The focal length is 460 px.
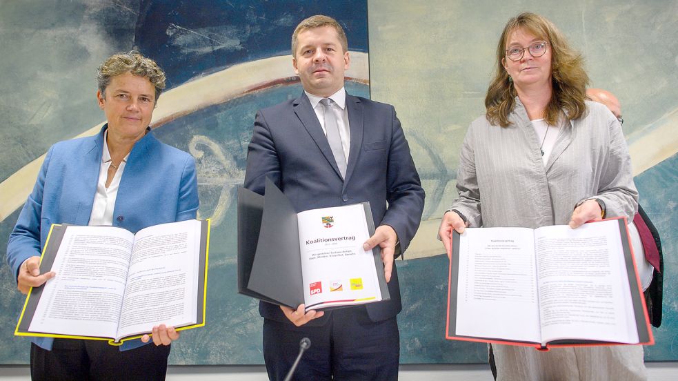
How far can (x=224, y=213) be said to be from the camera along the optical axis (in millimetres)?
2812

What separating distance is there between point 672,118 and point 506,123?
5.40 feet

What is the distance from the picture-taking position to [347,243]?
1411 mm

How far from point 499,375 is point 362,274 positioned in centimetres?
66

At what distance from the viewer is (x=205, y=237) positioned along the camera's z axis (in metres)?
1.41

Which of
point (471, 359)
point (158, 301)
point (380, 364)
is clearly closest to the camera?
point (158, 301)

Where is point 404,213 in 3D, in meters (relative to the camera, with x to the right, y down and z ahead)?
(0.24, 0.08, 1.63)

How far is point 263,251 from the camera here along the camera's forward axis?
1.24m

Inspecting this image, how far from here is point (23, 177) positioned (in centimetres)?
288

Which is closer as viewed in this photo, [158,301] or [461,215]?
[158,301]

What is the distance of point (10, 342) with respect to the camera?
2820 millimetres

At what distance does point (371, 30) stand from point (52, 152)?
6.06 feet

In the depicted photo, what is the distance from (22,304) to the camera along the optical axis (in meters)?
2.86

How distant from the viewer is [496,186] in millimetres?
1626

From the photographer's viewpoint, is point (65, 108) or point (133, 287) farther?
point (65, 108)

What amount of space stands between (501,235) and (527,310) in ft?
0.80

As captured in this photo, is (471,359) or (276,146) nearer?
(276,146)

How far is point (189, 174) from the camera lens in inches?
68.5

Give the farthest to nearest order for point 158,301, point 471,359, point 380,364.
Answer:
1. point 471,359
2. point 380,364
3. point 158,301

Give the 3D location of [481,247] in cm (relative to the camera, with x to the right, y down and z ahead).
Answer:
(45, 18, 144)

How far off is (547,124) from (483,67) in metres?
1.22

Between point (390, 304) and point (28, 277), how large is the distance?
3.77 feet

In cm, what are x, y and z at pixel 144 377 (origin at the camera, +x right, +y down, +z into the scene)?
(-64, 62, 151)
